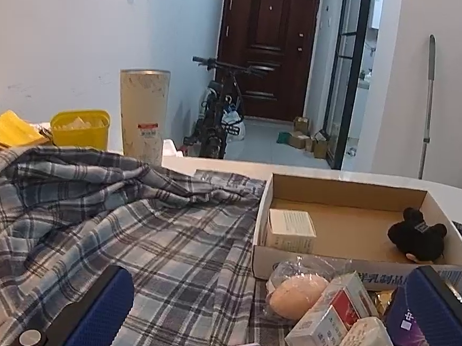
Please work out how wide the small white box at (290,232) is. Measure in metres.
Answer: 0.046 meters
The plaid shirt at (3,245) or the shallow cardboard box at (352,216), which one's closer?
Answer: the plaid shirt
